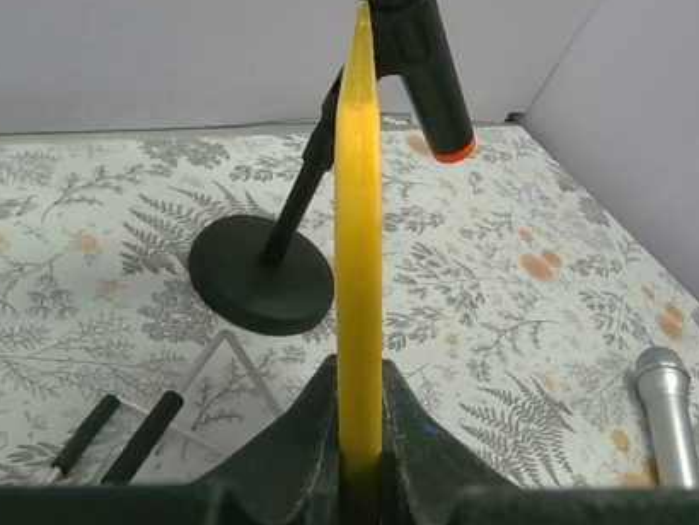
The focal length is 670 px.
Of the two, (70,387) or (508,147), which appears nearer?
(70,387)

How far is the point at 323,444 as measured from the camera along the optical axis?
0.10m

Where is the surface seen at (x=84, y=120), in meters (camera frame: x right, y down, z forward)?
(-0.224, -0.120, 0.576)

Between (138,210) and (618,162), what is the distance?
68.5 cm

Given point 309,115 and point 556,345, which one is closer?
point 556,345

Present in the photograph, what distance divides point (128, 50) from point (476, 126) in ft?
1.66

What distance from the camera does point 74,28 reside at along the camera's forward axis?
51.5cm

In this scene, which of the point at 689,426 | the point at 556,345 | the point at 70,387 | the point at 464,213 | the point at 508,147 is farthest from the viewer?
the point at 508,147

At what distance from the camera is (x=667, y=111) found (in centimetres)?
87.1

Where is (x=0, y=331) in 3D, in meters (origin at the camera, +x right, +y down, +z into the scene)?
(-0.206, 0.041, 0.398)

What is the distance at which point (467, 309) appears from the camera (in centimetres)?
61.1

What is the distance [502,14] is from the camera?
821 millimetres

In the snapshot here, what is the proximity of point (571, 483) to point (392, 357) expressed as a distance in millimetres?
170

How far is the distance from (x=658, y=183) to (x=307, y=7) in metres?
0.54

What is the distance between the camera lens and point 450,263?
64.9cm

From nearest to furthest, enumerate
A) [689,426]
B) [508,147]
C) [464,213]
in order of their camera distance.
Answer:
[689,426] < [464,213] < [508,147]

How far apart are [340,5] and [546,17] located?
35.2 cm

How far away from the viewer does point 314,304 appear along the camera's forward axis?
0.51m

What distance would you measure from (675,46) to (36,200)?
0.78 metres

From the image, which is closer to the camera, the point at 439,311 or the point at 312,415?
the point at 312,415

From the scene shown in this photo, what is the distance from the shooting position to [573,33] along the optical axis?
3.085 feet

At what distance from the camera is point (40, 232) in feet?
1.52

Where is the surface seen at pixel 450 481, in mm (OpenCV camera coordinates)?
(12, 26, 78)
